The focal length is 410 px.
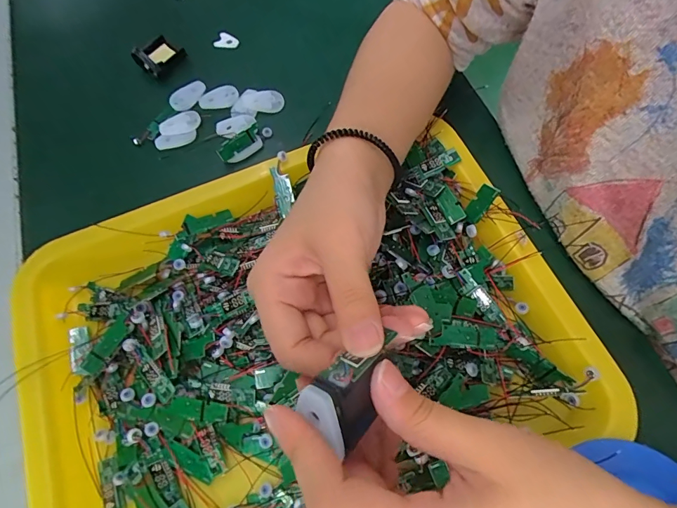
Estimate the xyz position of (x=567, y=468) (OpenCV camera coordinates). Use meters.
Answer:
(0.079, 0.074, 0.142)

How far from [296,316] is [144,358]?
141 mm

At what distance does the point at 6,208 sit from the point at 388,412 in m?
0.359

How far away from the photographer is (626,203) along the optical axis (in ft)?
0.758

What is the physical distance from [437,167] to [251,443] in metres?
0.221

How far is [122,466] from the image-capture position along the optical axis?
0.815 feet

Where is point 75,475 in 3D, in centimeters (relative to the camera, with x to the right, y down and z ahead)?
(-15.9, 13.4, 24.7)

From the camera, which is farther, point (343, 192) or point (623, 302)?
point (623, 302)

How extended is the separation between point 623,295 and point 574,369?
0.063m

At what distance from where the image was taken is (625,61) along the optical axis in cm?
20.2

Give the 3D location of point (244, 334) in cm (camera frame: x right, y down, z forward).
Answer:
(-6.1, 5.2, 26.5)

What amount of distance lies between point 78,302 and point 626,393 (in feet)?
1.167

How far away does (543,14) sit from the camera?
0.758 feet

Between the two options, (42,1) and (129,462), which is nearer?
(129,462)

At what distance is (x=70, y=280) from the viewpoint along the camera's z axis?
0.296 m

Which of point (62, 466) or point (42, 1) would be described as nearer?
point (62, 466)

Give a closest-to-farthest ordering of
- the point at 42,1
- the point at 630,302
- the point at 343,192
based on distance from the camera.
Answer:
the point at 343,192 < the point at 630,302 < the point at 42,1

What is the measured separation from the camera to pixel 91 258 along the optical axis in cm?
29.2

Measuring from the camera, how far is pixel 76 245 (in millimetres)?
285

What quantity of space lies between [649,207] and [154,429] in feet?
1.010

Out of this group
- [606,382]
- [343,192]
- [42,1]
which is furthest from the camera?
[42,1]

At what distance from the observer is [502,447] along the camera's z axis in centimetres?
14.4

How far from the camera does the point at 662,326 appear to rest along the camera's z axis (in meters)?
0.242
